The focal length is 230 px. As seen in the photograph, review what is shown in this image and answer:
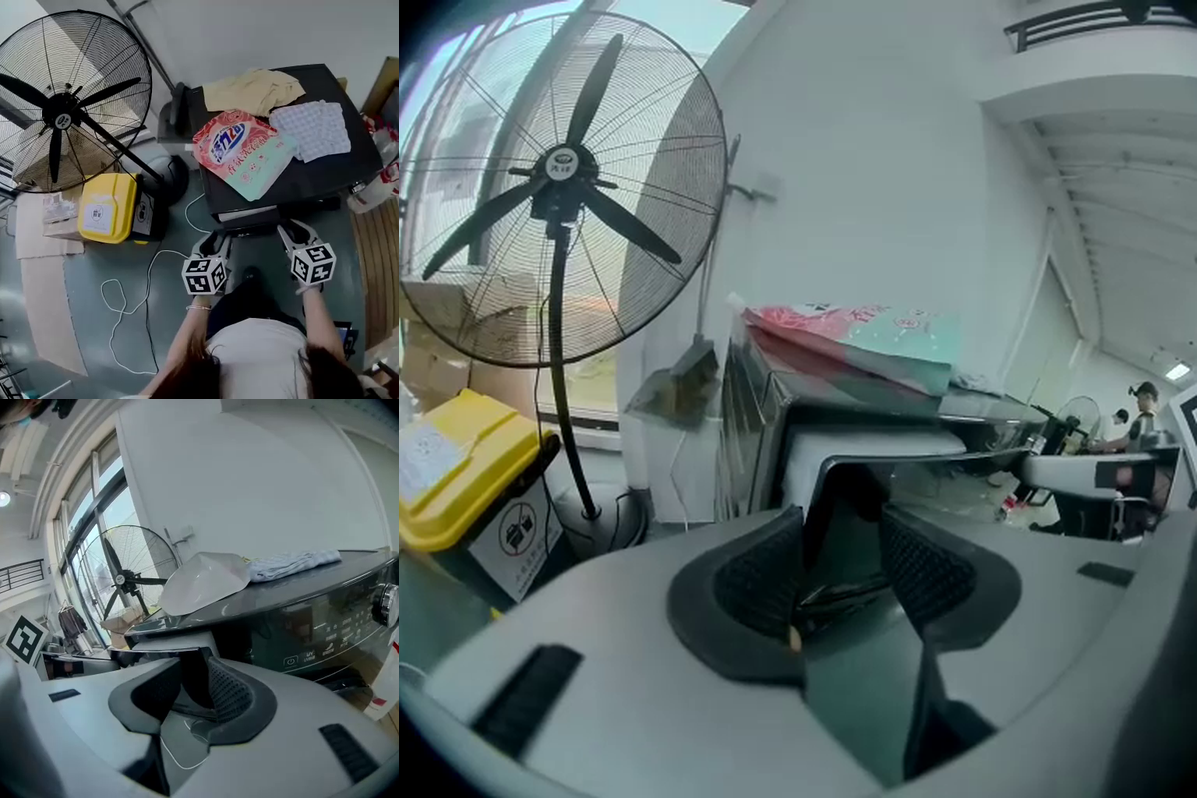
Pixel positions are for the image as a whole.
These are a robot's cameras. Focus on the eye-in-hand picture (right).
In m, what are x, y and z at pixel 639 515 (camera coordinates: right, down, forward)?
(-0.604, 0.431, 0.773)

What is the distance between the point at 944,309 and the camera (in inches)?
40.08

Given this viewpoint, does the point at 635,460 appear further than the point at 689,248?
Yes

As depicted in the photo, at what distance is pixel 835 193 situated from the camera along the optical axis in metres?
0.654

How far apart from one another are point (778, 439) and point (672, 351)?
727 millimetres

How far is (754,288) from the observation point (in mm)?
750

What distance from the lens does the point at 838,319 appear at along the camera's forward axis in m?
0.218

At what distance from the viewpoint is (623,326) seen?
49.5 cm

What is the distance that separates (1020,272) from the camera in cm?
108.9

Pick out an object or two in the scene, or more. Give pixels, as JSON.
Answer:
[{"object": "drawer", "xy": [856, 453]}]

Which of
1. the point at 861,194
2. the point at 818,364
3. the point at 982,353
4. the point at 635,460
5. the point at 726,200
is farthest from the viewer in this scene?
the point at 982,353

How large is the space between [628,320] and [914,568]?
0.674 metres

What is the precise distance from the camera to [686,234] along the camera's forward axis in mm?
508

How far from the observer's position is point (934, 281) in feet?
3.047

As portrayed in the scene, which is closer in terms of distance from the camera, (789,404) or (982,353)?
(789,404)

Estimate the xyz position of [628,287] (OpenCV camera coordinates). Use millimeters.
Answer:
(-437, -276, 513)

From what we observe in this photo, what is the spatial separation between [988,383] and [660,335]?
0.873 meters

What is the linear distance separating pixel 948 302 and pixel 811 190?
2.803 ft
